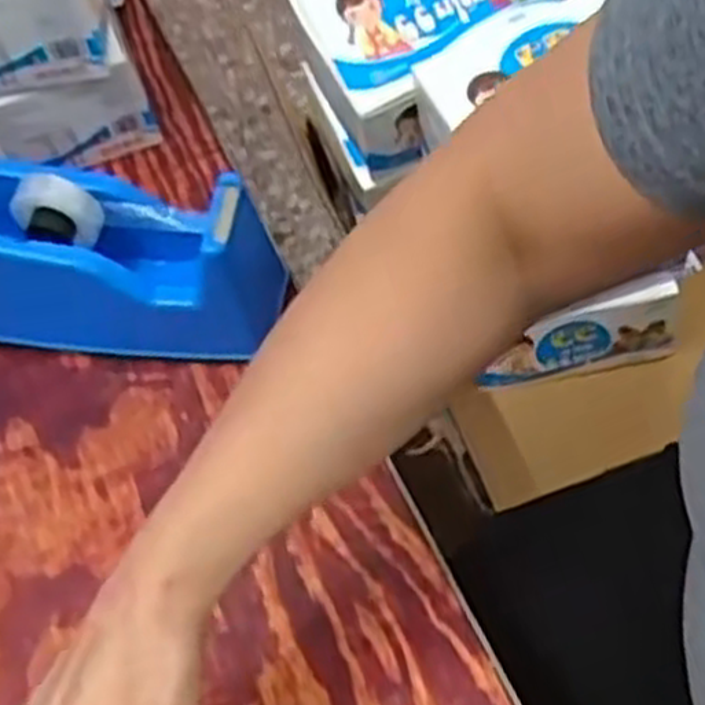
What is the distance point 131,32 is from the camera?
84.2cm

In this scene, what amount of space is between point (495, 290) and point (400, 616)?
22.3cm

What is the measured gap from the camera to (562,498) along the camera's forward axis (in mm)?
653

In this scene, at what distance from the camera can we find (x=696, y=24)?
28.5cm

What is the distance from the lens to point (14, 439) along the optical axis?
2.108 ft

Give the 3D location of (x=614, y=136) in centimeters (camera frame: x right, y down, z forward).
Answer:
(8.1, -6.5, 31.8)

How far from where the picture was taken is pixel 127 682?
38.9 centimetres

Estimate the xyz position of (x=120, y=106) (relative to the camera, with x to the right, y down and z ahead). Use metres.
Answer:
(-0.149, -0.156, 0.723)

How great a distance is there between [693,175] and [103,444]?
1.382 feet

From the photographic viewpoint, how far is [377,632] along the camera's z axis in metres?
0.54

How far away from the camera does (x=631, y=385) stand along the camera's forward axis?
0.79 m

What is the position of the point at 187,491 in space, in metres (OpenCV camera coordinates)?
(-0.064, 0.056, 0.407)

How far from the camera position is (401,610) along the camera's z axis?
0.54 m

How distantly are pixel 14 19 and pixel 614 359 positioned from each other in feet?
1.40

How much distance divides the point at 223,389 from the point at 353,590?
0.16 meters

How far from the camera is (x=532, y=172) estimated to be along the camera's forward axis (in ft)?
1.23
